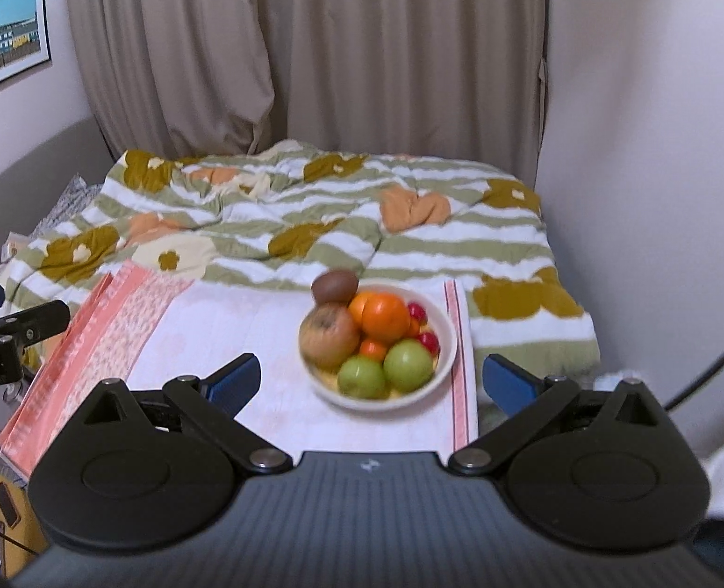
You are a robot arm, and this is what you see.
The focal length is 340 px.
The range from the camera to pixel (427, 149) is 57 in.
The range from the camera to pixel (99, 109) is 48 in.
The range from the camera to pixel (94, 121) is 49 in.
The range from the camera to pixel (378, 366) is 15 in.
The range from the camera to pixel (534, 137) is 47 in.
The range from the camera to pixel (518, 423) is 3 in.
